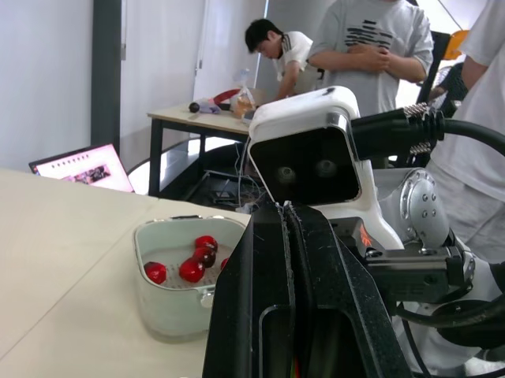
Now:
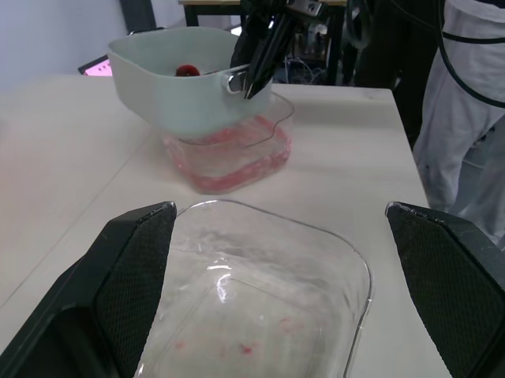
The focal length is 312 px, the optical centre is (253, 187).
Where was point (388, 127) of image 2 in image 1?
hidden
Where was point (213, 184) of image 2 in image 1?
[173, 335]
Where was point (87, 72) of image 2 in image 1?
[38, 168]
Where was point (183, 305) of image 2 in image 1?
out of view
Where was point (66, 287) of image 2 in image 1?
on the gripper
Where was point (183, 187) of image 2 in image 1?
[135, 334]
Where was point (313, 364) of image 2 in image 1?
out of view
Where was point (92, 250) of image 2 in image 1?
on the gripper
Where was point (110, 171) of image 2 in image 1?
[47, 303]
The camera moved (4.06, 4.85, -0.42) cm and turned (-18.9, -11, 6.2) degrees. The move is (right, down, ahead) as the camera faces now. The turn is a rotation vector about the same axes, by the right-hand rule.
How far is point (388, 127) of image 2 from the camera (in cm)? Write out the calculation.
In image 1: hidden, so can't triangulate
Depth by eye ≈ 49.4 cm
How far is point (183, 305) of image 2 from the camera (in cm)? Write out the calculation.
In image 1: out of view, so can't triangulate
Depth by eye ≈ 26.3 cm
